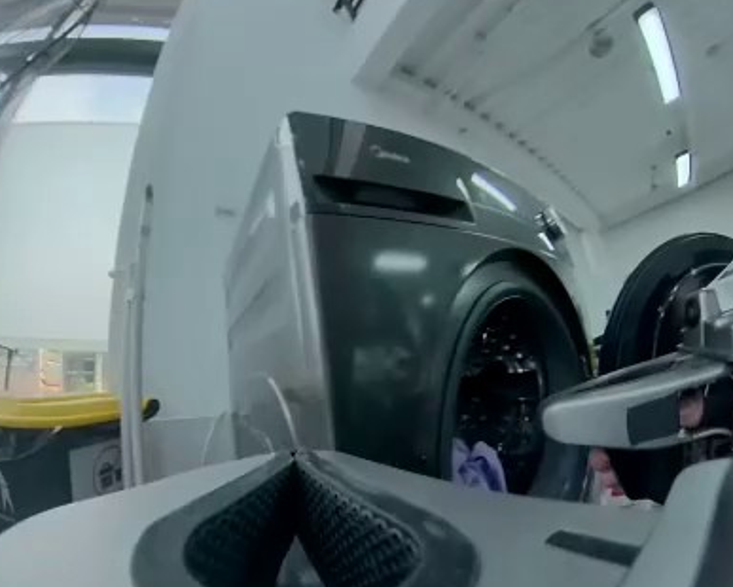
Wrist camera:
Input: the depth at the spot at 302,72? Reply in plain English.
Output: The spot at 302,72 sits 57.8 inches from the camera.
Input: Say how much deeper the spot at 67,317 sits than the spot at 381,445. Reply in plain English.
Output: From the viewpoint, the spot at 67,317 is farther than the spot at 381,445 by approximately 20.5 inches.
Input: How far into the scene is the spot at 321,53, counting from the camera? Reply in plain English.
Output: The camera sees the spot at 321,53 at a depth of 65.2 inches.
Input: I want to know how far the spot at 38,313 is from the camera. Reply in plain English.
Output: The camera sees the spot at 38,313 at a depth of 25.6 inches.
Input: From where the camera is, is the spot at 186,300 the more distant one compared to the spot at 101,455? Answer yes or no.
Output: yes
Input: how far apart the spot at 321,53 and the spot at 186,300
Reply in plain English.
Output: The real-world distance between the spot at 321,53 and the spot at 186,300 is approximately 75.4 inches.
